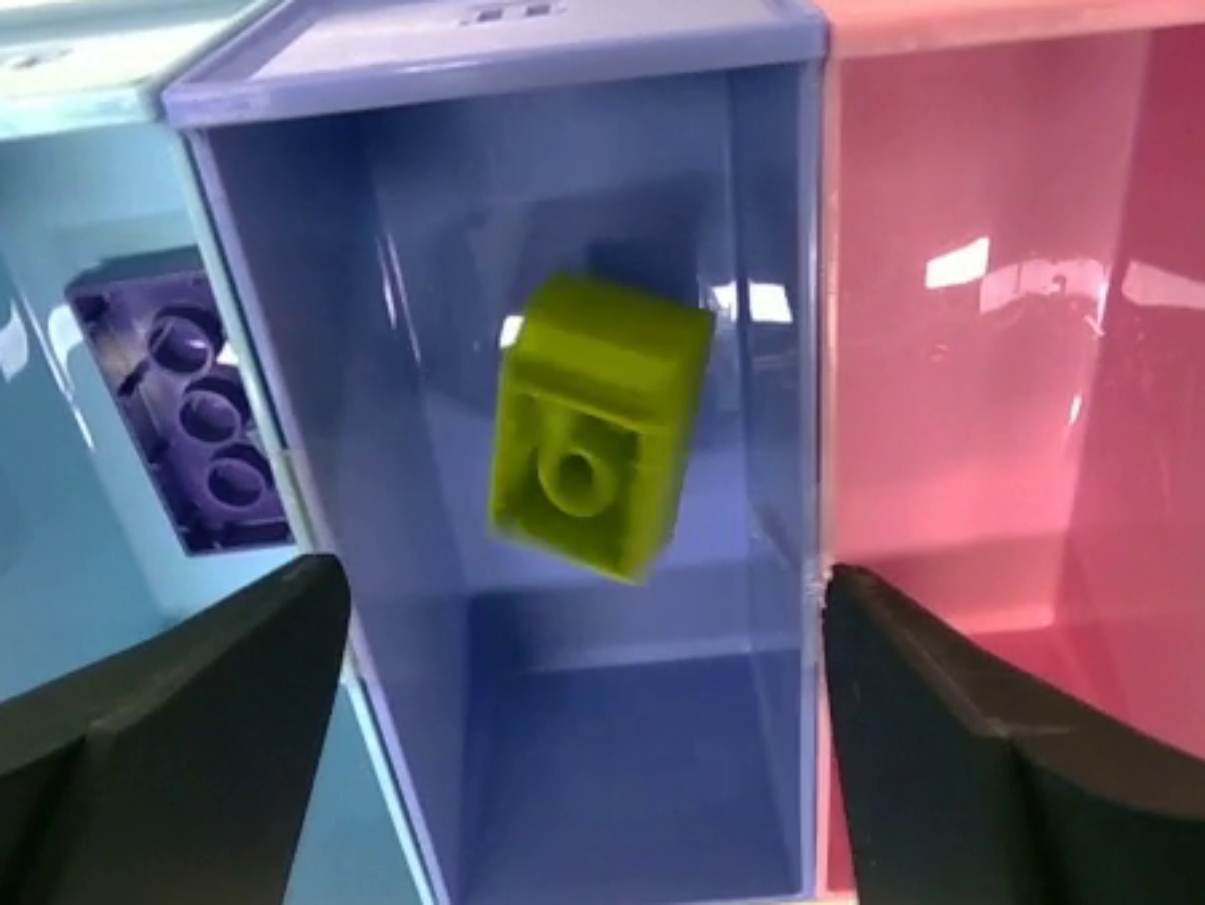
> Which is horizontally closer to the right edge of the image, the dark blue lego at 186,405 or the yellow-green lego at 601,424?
the yellow-green lego
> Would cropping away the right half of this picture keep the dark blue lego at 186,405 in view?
yes
